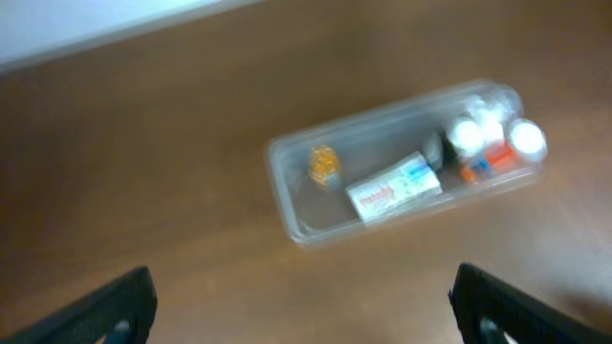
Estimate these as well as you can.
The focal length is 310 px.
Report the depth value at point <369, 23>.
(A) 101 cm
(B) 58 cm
B

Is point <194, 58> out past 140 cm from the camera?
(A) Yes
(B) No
B

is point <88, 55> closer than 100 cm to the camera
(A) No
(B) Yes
B

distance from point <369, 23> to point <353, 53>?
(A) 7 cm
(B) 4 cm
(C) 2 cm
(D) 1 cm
A

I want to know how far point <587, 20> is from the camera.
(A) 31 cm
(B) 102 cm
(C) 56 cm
C

